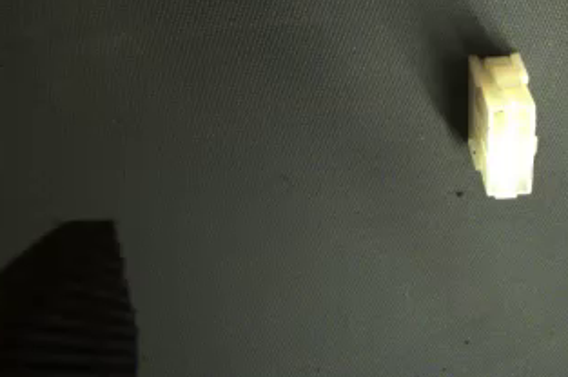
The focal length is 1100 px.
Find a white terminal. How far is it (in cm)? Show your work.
Location: (503, 144)
Opposite edges: (502, 57), (502, 198)
Span in pixels = 198 - 57 = 141 px
Real span ≈ 2.8 cm
Distance = focal length · real span / span in pixels = 1100 · 2.8 / 141 = 21.8 cm
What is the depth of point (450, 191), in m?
0.239
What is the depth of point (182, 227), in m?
0.240
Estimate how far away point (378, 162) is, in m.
0.235
